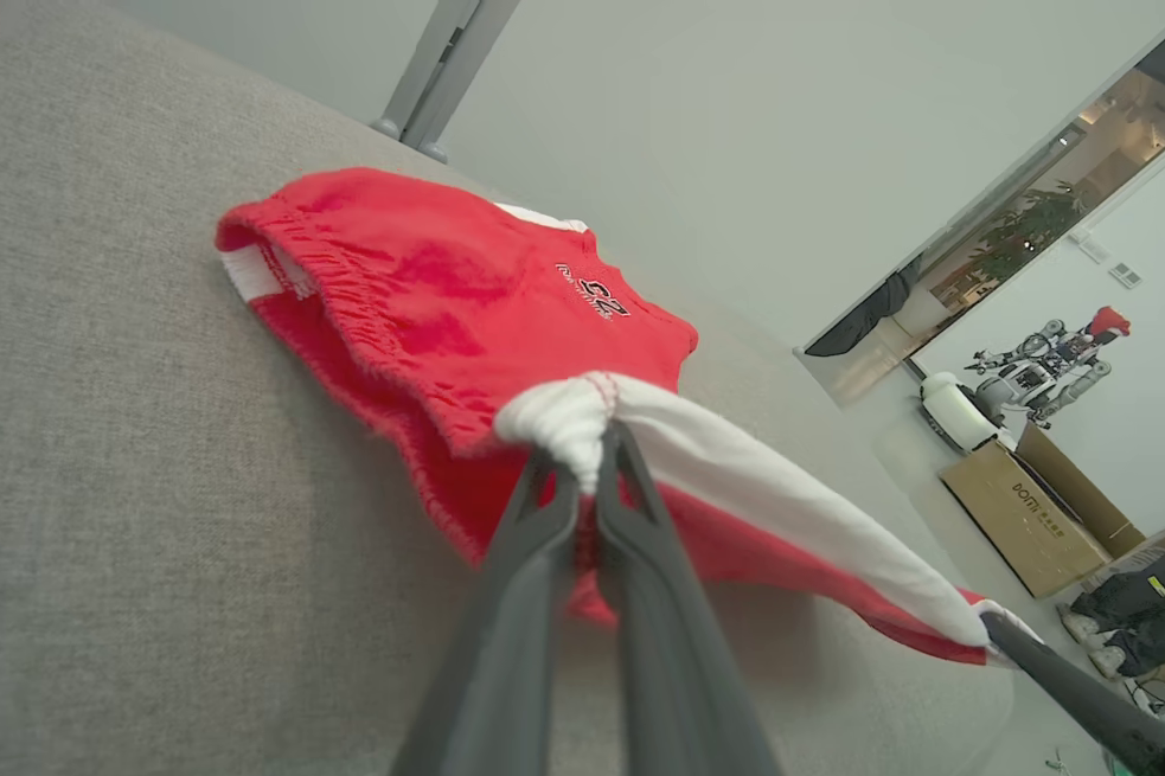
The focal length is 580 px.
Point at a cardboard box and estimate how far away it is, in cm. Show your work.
Position in the image: (1049, 519)
Edge pixels: (995, 544), (1084, 474)
Span in pixels = sqrt((1084 - 995)^2 + (544 - 474)^2) = 113 px
Actual span ≈ 46.5 cm
Depth = focal length * actual span / span in pixels = 580 * 46.5 / 113 = 238.7 cm
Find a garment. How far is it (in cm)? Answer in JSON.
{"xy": [454, 312], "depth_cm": 21.9}
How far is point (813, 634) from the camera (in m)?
0.31
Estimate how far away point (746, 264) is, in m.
1.14
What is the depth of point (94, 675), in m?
0.12
